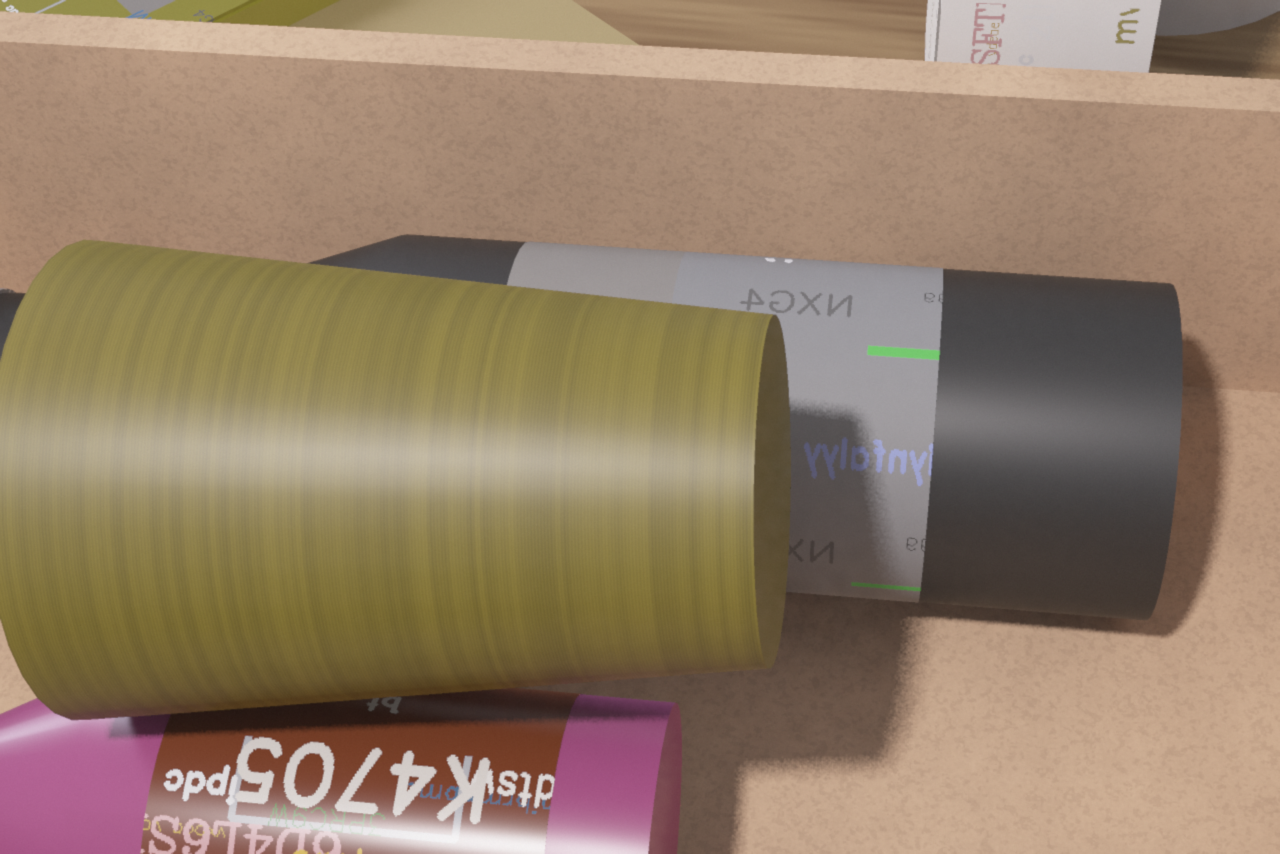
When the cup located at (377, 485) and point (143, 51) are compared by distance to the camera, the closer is the cup located at (377, 485).
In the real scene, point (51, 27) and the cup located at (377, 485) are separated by 170 mm, point to point.
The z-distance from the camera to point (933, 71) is 393 mm.
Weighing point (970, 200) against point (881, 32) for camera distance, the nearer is point (970, 200).
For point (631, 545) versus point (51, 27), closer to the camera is point (631, 545).
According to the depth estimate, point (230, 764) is 324 mm from the camera.
